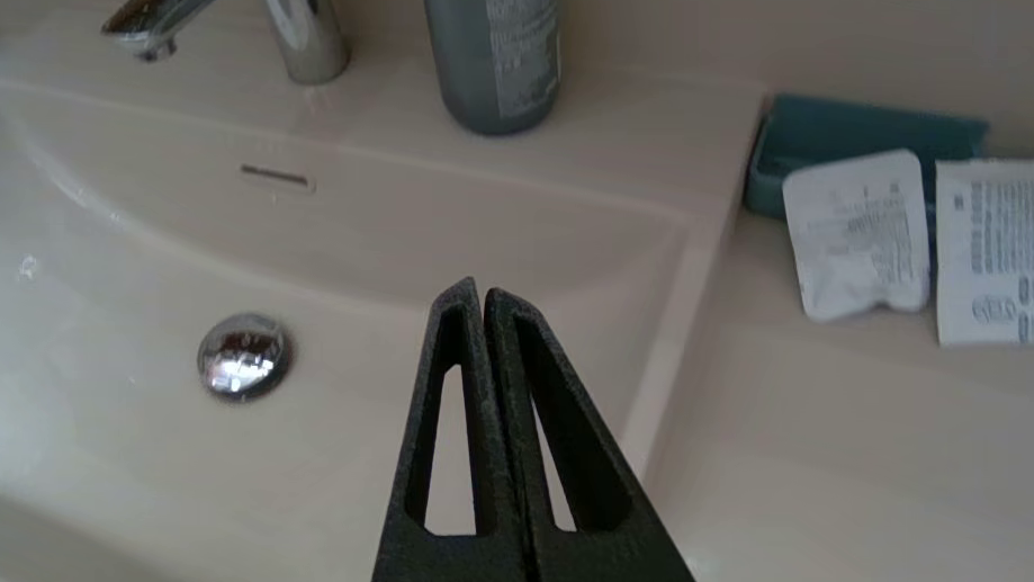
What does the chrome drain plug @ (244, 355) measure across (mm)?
71 mm
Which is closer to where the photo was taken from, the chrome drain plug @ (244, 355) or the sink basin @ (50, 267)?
the chrome drain plug
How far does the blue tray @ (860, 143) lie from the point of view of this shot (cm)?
40.5 cm
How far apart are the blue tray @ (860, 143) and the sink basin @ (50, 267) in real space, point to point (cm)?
60.3 cm
